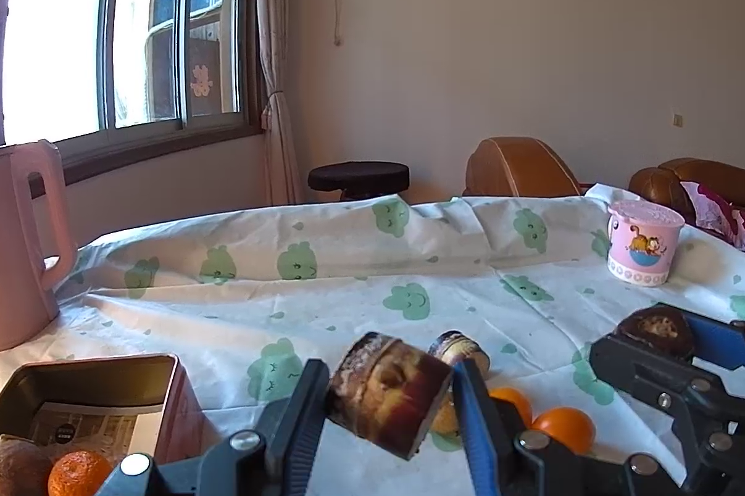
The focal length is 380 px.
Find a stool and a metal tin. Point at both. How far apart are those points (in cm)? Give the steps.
Stool: at (358, 179), depth ≈ 200.5 cm
Metal tin: at (92, 376), depth ≈ 18.9 cm
Offset across the image ≈ 58.3 cm
Depth offset = 200.5 - 18.9 = 181.6 cm
Straight-line distance = √(offset across the image² + depth offset²) = √(58.3² + 181.6²) = 190.7 cm
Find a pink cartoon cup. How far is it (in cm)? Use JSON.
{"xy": [645, 247], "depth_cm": 35.6}
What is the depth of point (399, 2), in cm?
202.1
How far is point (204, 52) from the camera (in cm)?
165.7
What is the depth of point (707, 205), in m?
1.607
